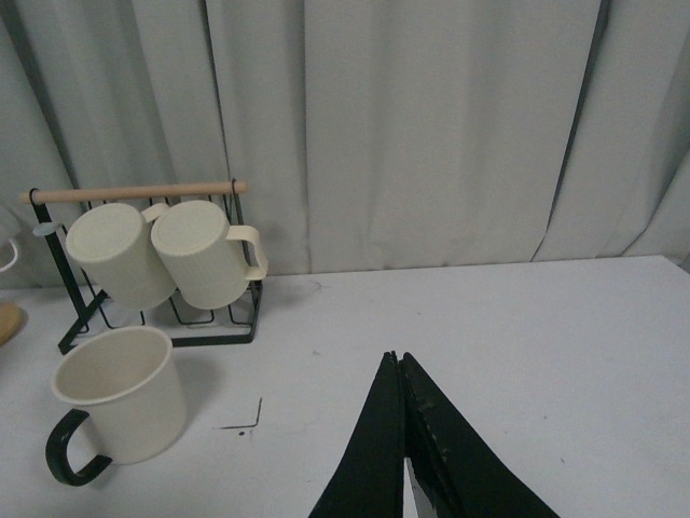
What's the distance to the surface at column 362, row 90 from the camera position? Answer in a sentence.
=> The z-distance from the camera to the surface at column 362, row 90 is 481 mm.
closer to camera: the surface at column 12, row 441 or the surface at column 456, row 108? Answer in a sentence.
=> Weighing the surface at column 12, row 441 against the surface at column 456, row 108 for camera distance, the nearer is the surface at column 12, row 441.
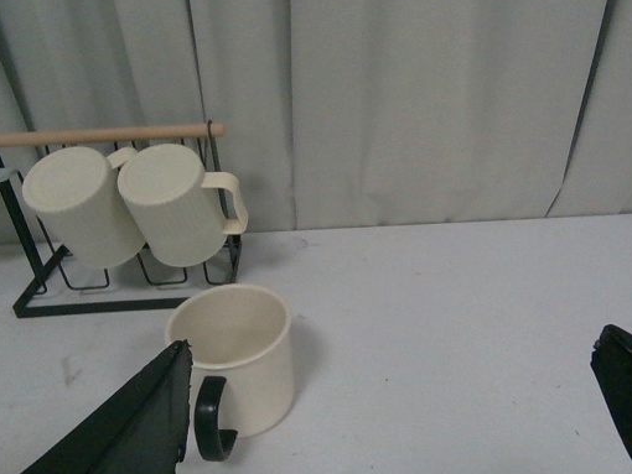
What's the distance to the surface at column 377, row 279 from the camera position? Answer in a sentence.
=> The z-distance from the camera to the surface at column 377, row 279 is 561 mm.
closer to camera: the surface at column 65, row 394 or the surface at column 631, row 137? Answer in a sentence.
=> Weighing the surface at column 65, row 394 against the surface at column 631, row 137 for camera distance, the nearer is the surface at column 65, row 394.
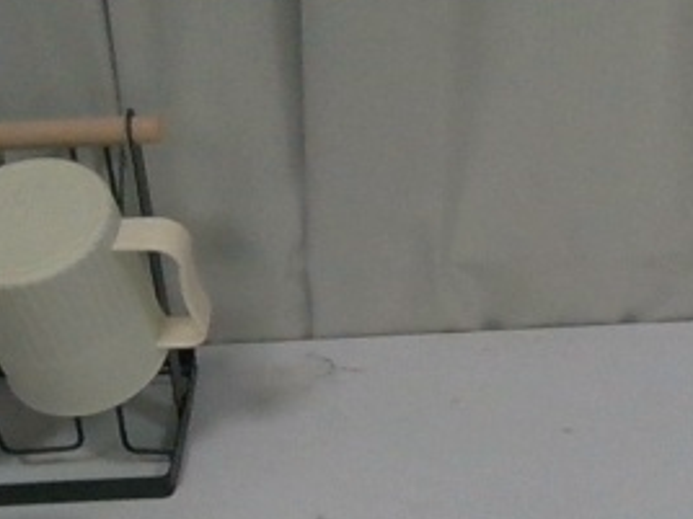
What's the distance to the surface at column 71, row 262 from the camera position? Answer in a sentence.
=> The z-distance from the camera to the surface at column 71, row 262 is 429 mm.
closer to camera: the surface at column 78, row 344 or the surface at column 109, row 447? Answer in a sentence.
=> Weighing the surface at column 78, row 344 against the surface at column 109, row 447 for camera distance, the nearer is the surface at column 78, row 344.
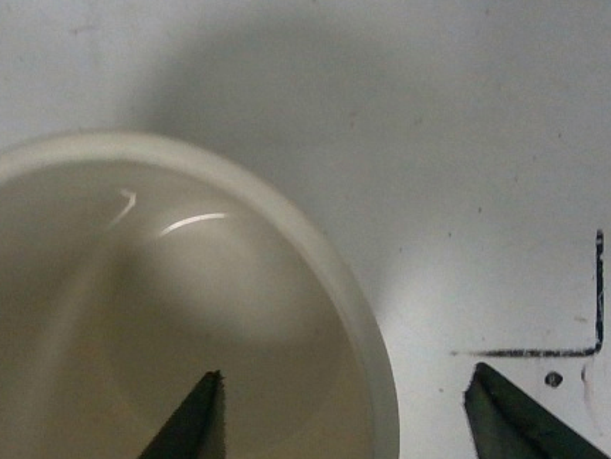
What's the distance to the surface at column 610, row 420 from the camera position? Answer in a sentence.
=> The z-distance from the camera to the surface at column 610, row 420 is 163 mm.
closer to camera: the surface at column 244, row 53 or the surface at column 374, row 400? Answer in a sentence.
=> Weighing the surface at column 244, row 53 against the surface at column 374, row 400 for camera distance, the nearer is the surface at column 374, row 400.
